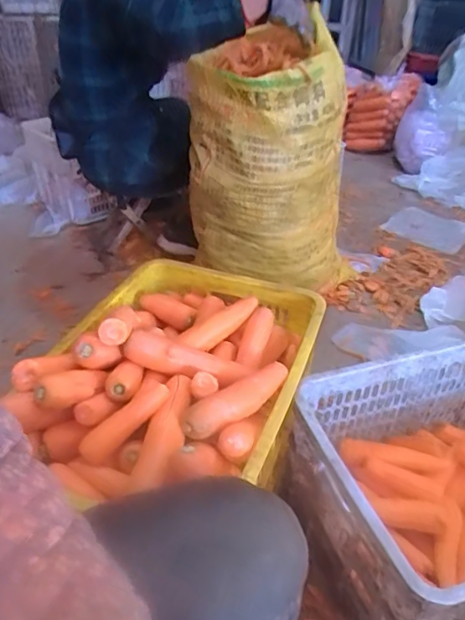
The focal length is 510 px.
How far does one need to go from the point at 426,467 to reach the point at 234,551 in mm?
588

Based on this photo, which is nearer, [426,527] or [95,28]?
[426,527]

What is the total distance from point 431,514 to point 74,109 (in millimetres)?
1382

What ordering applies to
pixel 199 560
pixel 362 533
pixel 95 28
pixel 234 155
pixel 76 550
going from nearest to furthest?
1. pixel 76 550
2. pixel 199 560
3. pixel 362 533
4. pixel 234 155
5. pixel 95 28

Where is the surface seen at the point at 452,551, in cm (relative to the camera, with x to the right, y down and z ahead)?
(35.2, 38.7, 81.1)

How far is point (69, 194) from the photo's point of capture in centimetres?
211.5

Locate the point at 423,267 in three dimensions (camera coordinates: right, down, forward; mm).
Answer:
(628, -139, 1687)

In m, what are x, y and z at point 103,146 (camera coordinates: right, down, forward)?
(-0.383, -0.486, 1.531)

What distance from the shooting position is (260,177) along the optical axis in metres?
1.176

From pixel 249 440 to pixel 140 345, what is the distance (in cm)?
22.2

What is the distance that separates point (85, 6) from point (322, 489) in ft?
4.338

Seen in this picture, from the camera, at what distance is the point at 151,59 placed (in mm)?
1279

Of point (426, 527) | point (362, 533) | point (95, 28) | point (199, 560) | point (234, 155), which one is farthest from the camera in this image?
point (95, 28)

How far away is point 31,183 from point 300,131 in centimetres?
163.8

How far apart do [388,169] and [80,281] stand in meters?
1.811

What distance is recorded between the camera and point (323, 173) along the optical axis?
3.945 feet

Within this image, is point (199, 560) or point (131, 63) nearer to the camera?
point (199, 560)

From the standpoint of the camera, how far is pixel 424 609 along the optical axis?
1.786ft

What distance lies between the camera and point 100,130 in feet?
4.964

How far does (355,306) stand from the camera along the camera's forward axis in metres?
1.477

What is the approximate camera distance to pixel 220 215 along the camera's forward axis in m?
1.289

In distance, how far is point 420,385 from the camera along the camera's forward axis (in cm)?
89.1
